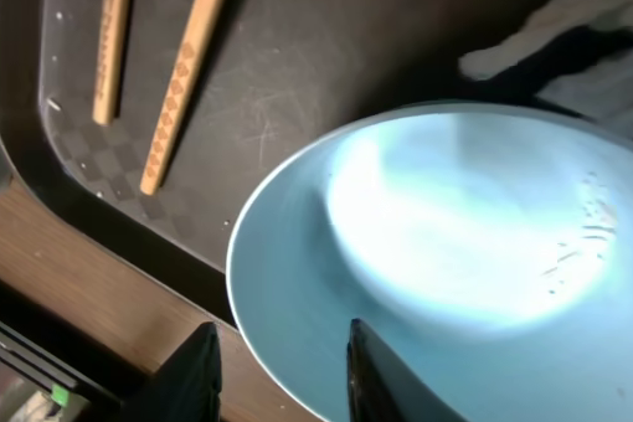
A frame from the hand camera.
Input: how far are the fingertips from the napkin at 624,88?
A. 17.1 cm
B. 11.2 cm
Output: B
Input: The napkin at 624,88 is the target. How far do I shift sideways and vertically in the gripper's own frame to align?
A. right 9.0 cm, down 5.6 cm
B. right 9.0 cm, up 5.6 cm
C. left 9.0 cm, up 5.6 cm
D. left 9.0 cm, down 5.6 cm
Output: B
